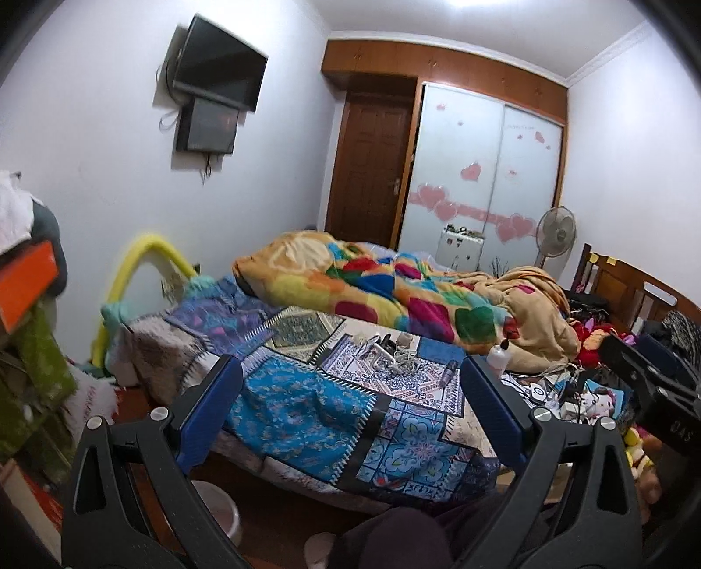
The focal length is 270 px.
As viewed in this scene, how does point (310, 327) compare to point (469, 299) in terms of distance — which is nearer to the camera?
point (310, 327)

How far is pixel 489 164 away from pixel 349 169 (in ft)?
5.21

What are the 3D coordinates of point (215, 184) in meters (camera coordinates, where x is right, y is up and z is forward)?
(-0.823, 0.598, 1.411)

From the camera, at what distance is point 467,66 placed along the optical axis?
1.74 m

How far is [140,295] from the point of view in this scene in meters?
1.03

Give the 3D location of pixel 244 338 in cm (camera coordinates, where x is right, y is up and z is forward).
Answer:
(-25.6, -13.5, 60.2)

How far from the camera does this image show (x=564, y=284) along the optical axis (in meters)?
1.68

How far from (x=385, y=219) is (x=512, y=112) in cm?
186.4

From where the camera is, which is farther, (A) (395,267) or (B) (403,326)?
(A) (395,267)

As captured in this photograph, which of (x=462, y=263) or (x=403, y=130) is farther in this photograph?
(x=403, y=130)

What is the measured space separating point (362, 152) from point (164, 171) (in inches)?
91.96

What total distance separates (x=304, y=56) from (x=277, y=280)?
7.178 feet

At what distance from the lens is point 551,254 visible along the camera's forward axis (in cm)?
166.9

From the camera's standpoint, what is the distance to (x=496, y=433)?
0.261ft

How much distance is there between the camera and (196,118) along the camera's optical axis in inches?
38.90

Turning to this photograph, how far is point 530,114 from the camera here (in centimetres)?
176.7

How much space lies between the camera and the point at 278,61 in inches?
57.88
